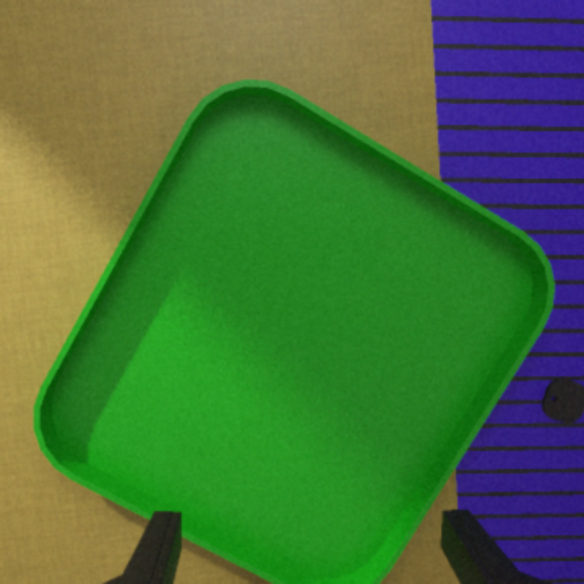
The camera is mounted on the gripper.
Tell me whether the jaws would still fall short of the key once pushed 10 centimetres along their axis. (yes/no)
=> yes
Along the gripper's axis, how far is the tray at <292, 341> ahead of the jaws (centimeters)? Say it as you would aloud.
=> eighteen centimetres
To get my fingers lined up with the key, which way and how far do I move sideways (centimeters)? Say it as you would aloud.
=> right by seventeen centimetres
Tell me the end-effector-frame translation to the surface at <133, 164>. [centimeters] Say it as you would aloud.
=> left by nine centimetres, up by eleven centimetres, forward by eighteen centimetres
